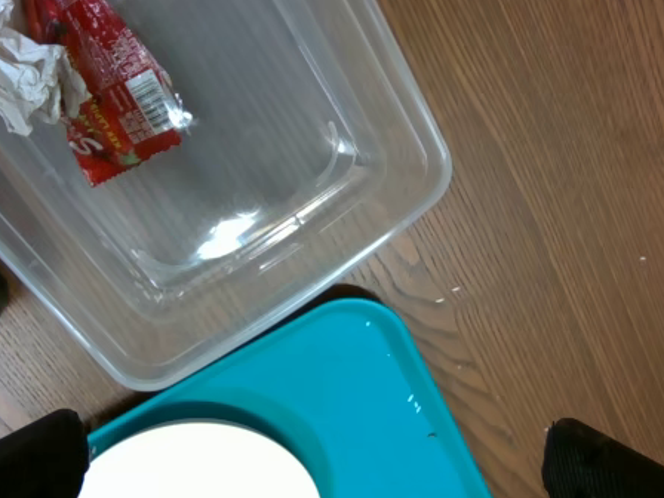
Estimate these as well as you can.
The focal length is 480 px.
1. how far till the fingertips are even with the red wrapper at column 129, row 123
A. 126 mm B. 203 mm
B.
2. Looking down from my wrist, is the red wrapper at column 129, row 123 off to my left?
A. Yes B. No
A.
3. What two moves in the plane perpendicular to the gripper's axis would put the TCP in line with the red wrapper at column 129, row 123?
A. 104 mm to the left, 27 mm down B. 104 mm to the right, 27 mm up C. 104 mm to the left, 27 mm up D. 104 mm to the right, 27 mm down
C.
